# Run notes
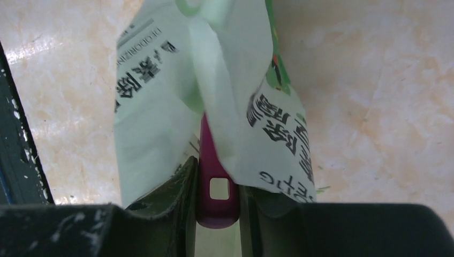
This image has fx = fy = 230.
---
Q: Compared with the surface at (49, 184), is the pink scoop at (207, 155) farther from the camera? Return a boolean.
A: False
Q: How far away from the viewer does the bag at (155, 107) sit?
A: 4.6 inches
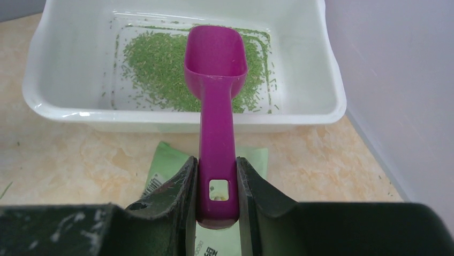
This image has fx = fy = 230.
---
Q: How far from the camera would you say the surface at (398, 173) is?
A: 20.0 inches
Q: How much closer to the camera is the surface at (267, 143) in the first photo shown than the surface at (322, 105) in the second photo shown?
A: 10.4 inches
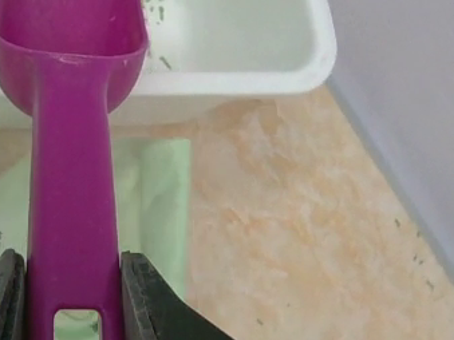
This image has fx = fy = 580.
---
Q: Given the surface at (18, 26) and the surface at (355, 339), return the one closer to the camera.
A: The surface at (18, 26)
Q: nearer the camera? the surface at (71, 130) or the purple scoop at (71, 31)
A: The surface at (71, 130)
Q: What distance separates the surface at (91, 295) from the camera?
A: 5.0 inches
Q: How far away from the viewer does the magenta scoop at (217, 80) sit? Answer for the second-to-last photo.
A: 7.3 inches
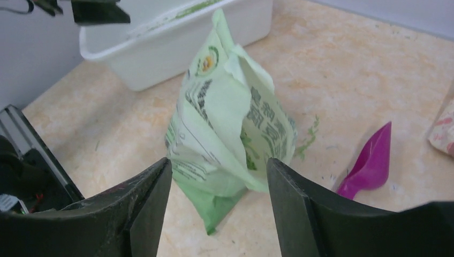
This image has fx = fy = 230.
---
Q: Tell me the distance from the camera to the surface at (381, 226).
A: 1.8 inches
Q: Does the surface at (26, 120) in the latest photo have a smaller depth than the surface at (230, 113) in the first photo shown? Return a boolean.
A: False
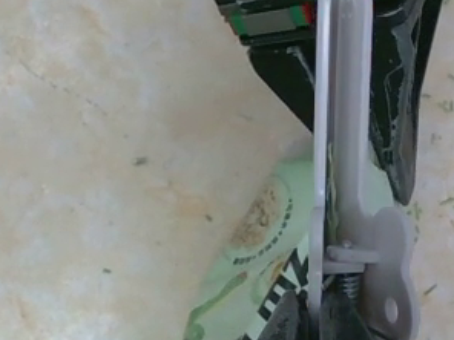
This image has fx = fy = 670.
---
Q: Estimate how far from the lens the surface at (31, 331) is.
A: 15.8 inches
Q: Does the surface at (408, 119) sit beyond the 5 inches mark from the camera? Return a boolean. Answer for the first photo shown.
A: True
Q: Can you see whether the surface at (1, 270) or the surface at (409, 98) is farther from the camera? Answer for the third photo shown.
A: The surface at (409, 98)
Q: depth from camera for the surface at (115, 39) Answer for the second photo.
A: 17.7 inches
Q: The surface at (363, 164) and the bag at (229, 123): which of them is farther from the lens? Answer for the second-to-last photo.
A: The surface at (363, 164)
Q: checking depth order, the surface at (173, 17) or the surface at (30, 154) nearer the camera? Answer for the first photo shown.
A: The surface at (173, 17)
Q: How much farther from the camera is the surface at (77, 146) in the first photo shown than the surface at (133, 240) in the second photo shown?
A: 11.4 inches
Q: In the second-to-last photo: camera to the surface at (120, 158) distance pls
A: 19.0 inches
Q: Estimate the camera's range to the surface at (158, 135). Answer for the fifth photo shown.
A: 15.2 inches
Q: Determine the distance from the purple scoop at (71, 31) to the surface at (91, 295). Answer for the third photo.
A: 4.8 inches
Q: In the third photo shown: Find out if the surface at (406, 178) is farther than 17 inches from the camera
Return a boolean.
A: True
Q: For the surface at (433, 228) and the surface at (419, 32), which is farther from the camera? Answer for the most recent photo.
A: The surface at (433, 228)
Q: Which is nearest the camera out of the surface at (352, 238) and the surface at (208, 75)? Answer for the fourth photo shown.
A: The surface at (352, 238)
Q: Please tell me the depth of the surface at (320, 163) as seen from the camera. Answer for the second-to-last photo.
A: 15.6 inches
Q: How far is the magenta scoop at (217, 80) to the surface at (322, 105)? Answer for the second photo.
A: 10.0 inches
